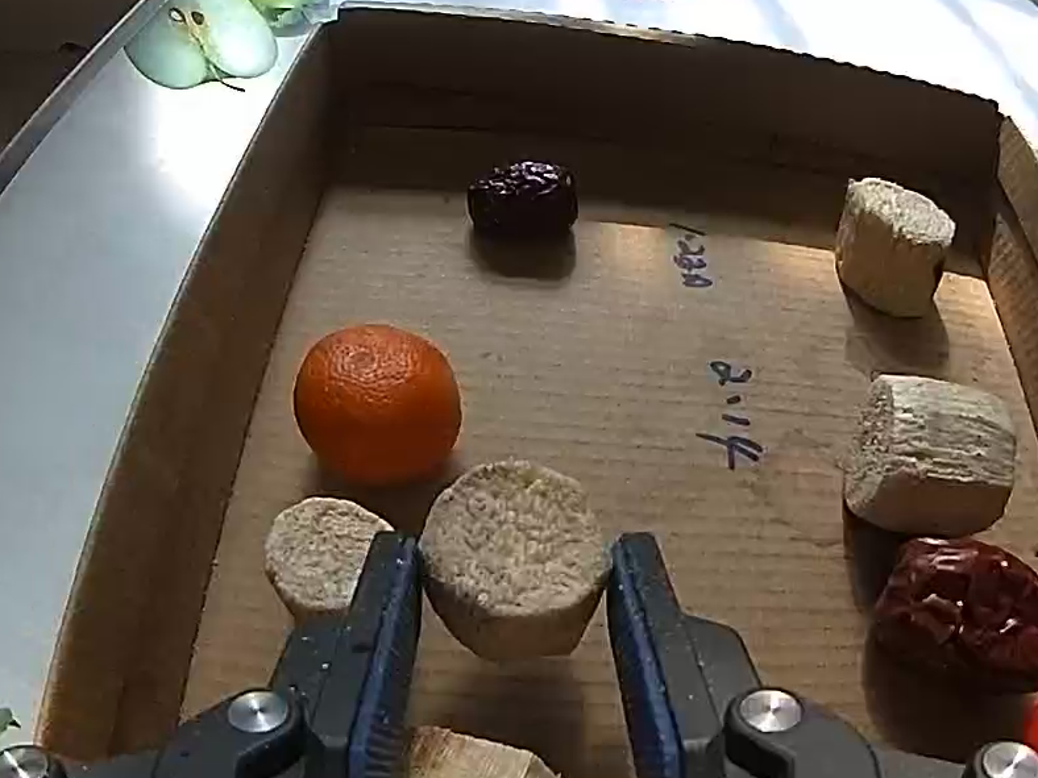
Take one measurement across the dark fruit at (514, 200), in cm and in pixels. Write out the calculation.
True span: about 2.7 cm
Opposite edges: (468, 200), (577, 200)
Span in pixels = 577 - 468 = 109 px
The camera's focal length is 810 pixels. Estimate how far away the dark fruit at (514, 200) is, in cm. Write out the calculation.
Depth = focal length * true span / span in pixels = 810 * 2.7 / 109 = 20.1 cm
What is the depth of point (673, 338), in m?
0.186
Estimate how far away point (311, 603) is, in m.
0.123
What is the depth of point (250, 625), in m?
0.141
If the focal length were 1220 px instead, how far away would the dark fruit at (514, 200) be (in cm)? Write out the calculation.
Depth = focal length * true span / span in pixels = 1220 * 2.7 / 109 = 30.2 cm
